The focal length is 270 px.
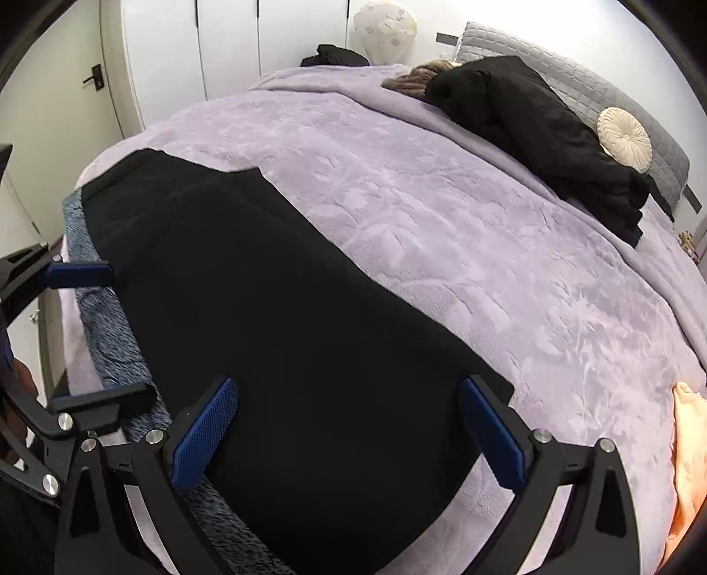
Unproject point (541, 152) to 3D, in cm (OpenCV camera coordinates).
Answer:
(28.9, -22.2, 28.0)

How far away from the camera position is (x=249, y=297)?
149 millimetres

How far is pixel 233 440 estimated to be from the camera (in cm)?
10.5

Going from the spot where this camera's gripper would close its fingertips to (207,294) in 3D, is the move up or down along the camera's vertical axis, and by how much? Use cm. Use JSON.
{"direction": "up", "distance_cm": 4.1}

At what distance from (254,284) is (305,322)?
41 millimetres

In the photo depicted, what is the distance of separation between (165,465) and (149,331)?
115 millimetres

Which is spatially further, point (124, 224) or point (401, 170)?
point (401, 170)

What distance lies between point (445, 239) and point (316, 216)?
11.6cm

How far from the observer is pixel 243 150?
12.16 inches

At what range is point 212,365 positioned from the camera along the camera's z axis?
4.96 inches

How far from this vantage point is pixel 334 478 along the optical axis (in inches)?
3.91

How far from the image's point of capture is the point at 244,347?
0.133 m

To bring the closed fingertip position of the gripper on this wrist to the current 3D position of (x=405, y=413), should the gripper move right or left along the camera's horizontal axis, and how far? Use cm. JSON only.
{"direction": "right", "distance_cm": 2.6}

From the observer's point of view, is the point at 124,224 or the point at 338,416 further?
the point at 124,224

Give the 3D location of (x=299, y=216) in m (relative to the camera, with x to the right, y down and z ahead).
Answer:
(-0.036, -0.066, 0.200)

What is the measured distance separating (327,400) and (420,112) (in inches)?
19.32

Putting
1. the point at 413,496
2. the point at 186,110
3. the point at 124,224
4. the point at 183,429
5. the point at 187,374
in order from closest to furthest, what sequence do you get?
the point at 183,429, the point at 413,496, the point at 187,374, the point at 124,224, the point at 186,110

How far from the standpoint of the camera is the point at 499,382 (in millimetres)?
119

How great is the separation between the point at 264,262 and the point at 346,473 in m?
0.127

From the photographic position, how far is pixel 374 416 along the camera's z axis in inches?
4.51

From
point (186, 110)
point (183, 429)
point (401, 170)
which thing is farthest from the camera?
point (186, 110)

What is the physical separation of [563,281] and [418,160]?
0.224m

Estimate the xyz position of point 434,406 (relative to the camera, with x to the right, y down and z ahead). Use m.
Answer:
(0.040, 0.048, 0.114)

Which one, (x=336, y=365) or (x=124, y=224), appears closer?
(x=336, y=365)

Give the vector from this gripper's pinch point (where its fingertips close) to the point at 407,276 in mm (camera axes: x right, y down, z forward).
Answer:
(41, -54, 58)

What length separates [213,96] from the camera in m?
1.048

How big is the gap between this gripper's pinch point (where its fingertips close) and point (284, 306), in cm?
5.1
